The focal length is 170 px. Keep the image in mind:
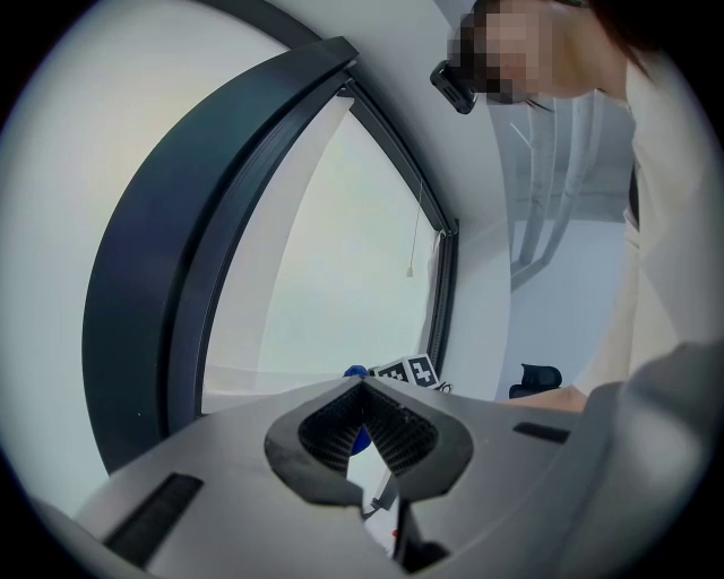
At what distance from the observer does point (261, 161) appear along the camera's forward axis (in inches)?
6.45

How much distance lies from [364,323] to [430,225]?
0.620m

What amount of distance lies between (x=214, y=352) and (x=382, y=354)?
0.441 meters

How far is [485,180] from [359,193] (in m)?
0.593

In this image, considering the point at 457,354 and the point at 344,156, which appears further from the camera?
the point at 457,354

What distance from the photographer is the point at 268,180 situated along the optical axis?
7.71 inches

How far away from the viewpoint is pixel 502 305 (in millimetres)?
611

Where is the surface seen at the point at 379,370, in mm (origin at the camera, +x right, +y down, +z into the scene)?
(32, 136, 275)

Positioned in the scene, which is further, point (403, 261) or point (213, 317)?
point (403, 261)

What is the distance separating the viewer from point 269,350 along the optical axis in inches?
10.51

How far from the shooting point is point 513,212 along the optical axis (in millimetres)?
854

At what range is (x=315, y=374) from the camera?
13.27 inches

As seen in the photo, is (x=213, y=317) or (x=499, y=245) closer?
(x=213, y=317)

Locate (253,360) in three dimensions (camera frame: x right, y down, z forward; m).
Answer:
(-0.177, 0.115, 0.245)

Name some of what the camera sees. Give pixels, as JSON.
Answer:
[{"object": "cloth", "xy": [355, 370]}]

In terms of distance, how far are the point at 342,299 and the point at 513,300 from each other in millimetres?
1746

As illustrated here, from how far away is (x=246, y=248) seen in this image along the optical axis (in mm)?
231

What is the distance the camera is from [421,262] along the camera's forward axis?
2.284 feet
